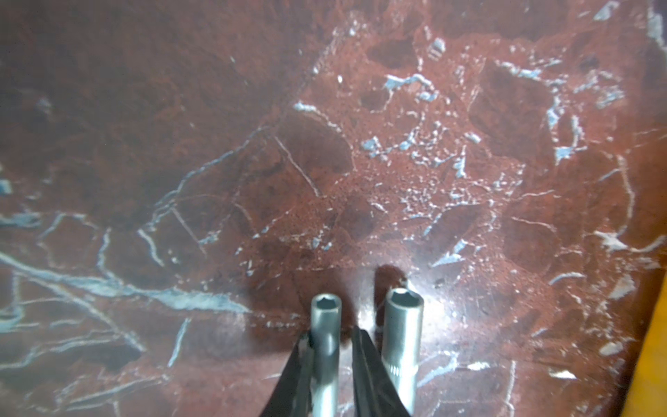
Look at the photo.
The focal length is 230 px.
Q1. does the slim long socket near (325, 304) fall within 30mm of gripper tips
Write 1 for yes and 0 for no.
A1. 1

